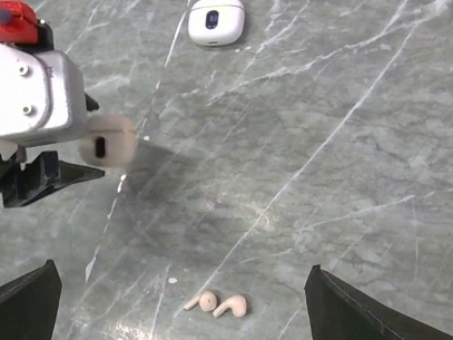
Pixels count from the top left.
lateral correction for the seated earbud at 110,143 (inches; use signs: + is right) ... -2.6
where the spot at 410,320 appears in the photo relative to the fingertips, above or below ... below
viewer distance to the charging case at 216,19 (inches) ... 16.0
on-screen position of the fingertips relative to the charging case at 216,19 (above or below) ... below
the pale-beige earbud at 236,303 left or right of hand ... right
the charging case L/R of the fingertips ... right
